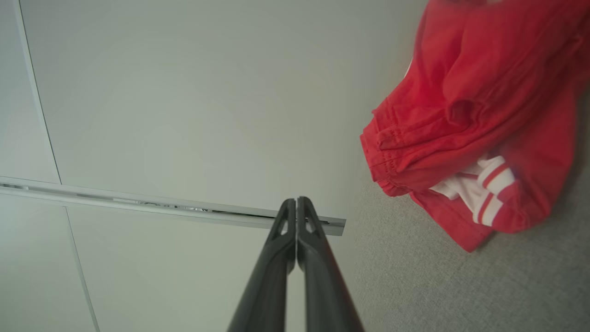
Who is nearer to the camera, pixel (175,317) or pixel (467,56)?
Pixel (467,56).
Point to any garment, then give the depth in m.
(479,115), 0.126 meters
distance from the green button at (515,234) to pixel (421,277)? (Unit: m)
This photo doesn't show any green button.
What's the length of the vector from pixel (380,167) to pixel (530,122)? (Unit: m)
About 0.089 meters.
